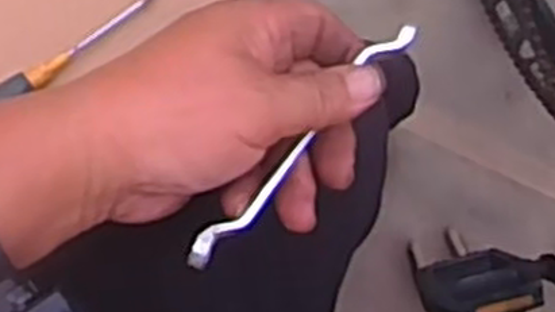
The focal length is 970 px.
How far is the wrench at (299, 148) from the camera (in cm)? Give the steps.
Opposite edges: (406, 25), (191, 267)
Actual size across the line of sight: about 13.7 cm
Size in the image = sqrt((406 - 191)^2 + (267 - 25)^2) = 324 px
Depth = focal length * actual size / size in the image = 970 * 13.7 / 324 = 41.0 cm
